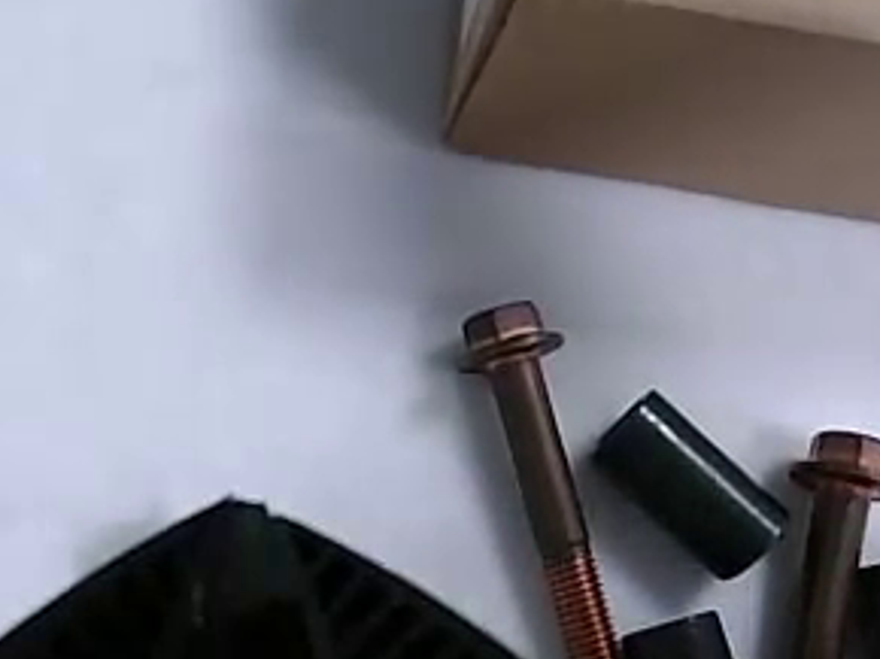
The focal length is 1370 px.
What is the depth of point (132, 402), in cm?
25.3
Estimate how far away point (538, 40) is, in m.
0.233
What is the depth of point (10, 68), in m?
0.273
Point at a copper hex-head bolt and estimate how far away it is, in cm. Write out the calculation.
Location: (508, 335)
Edge pixels: (503, 304), (563, 642)
Span in the image = √((563 − 503)² + (642 − 304)²) = 343 px
Physical span ≈ 6.2 cm
Depth = focal length × physical span ÷ span in the image = 1370 × 6.2 ÷ 343 = 24.8 cm
